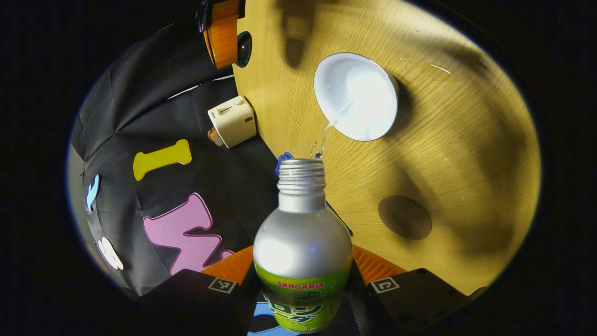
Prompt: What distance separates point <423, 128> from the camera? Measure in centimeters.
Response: Looks like 12.2 centimeters.

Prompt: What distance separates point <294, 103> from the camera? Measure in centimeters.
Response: Looks like 30.7 centimeters.

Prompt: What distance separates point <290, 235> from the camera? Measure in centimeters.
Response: Looks like 7.5 centimeters.

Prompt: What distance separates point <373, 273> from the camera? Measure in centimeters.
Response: Looks like 7.0 centimeters.

